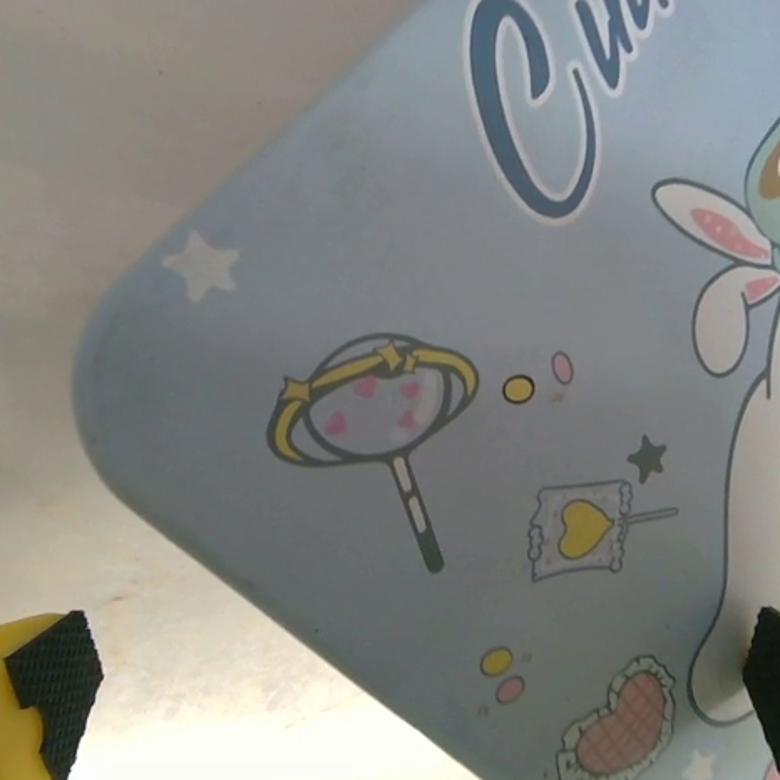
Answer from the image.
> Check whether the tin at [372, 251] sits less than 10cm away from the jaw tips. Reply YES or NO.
YES
